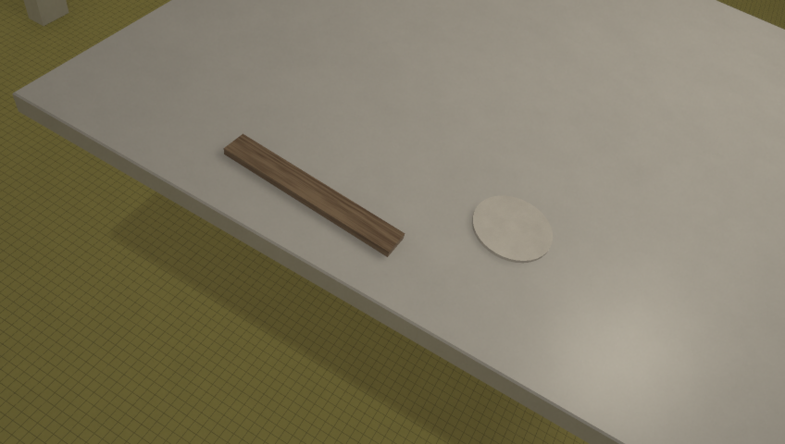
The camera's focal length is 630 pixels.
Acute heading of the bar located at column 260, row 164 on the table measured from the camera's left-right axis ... 32°
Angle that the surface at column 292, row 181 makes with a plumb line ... 90°
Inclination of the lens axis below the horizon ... 49°
